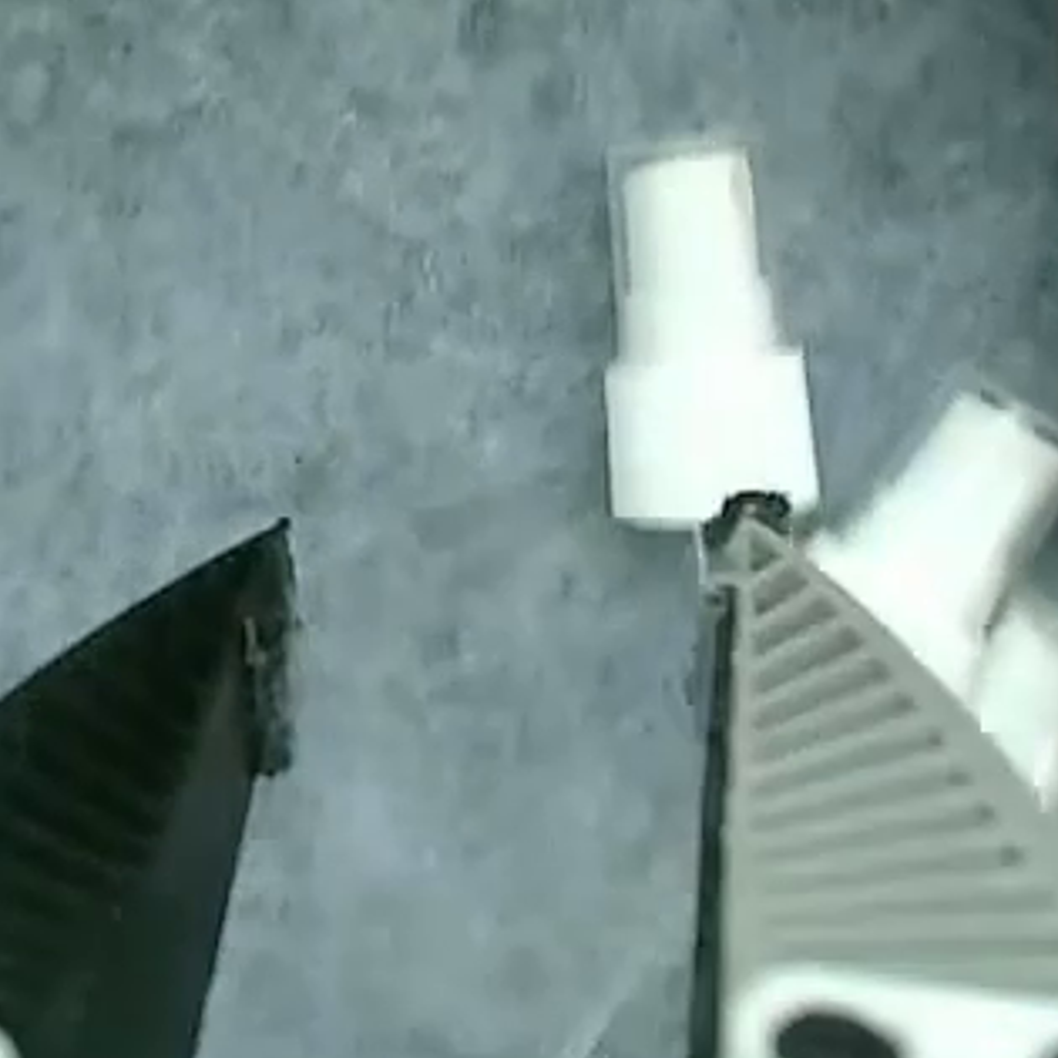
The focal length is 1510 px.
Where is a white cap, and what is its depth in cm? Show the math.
Pixel: (707, 398)
Endpoints: (674, 153), (718, 513)
Apparent span = √((718 − 674)² + (513 − 153)²) = 363 px
Physical span ≈ 4.0 cm
Distance from the camera = focal length × physical span ÷ apparent span = 1510 × 4.0 ÷ 363 = 16.6 cm
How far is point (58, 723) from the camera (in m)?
0.11
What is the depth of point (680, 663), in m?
0.19
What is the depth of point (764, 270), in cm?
18.2
